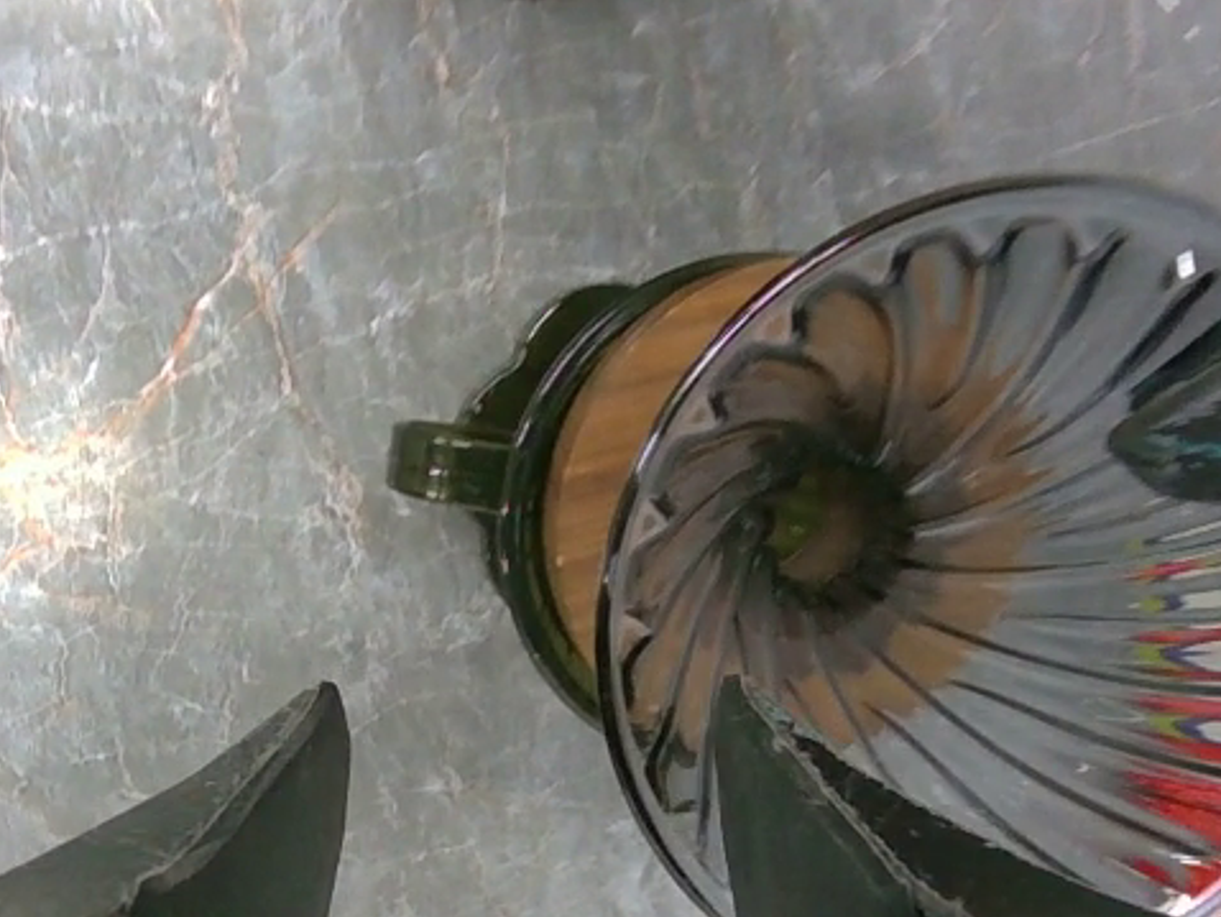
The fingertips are 14.8cm off the tabletop.
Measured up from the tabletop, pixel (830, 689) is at 14.2cm.
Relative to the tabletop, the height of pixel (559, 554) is 9.6cm.
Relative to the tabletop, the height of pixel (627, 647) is 16.1cm.
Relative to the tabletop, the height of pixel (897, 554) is 13.6cm.
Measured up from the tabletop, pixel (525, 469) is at 8.4cm.
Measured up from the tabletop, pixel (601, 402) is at 9.6cm.
